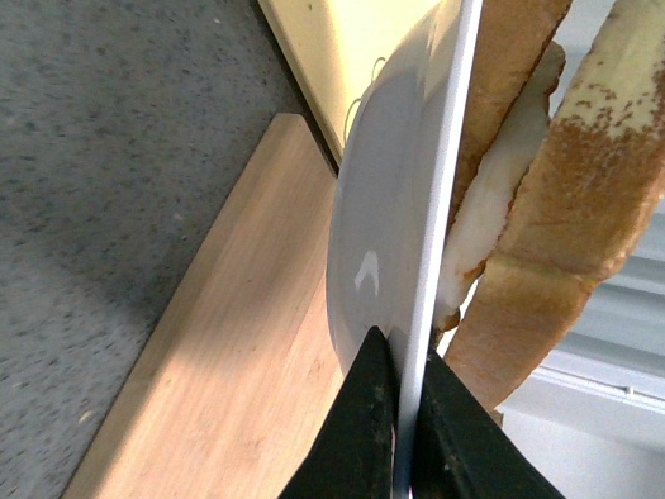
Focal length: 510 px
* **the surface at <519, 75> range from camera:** 0.105 m
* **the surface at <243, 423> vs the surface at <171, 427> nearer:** The surface at <171, 427>
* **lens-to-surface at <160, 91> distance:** 0.192 m
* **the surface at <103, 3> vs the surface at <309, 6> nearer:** The surface at <103, 3>
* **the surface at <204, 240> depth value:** 0.228 m
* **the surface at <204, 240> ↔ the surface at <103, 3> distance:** 0.100 m
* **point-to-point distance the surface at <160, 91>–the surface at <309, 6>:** 0.112 m
